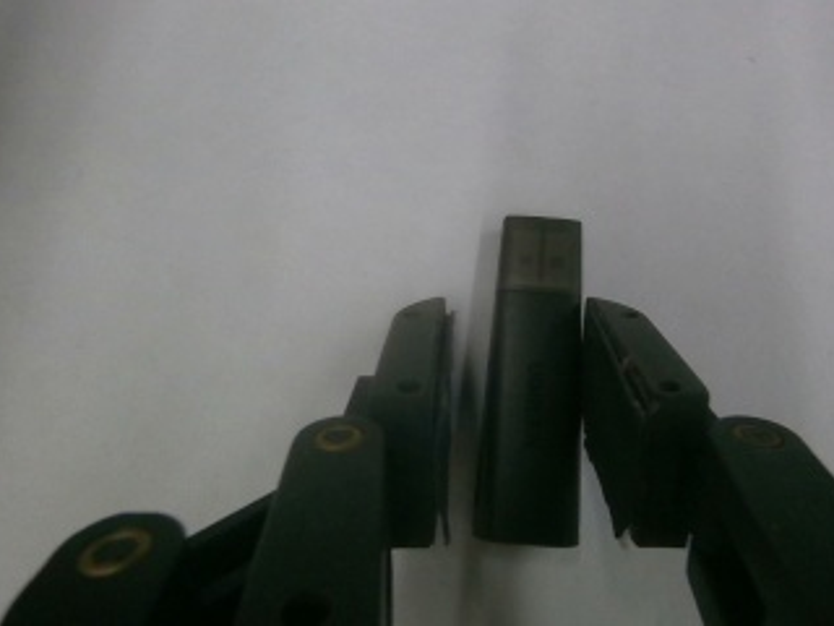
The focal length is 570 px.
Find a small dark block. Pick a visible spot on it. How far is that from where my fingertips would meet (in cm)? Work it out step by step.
Where the fingertips would meet: at (510, 350), depth ≈ 11.4 cm
Small dark block: at (532, 392), depth ≈ 9.0 cm
Forward = object depth − fingertip depth = 9.0 − 11.4 = -2.4 cm
Right of the fingertips ≈ 0.2 cm
Down from the fingertips ≈ 0.5 cm
Total distance = √(forward² + right² + down²) = √((-2.4)² + 0.2² + 0.5²) = 2.5 cm
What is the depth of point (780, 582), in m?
0.050
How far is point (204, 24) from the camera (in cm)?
12.9
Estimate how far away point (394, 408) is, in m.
0.071
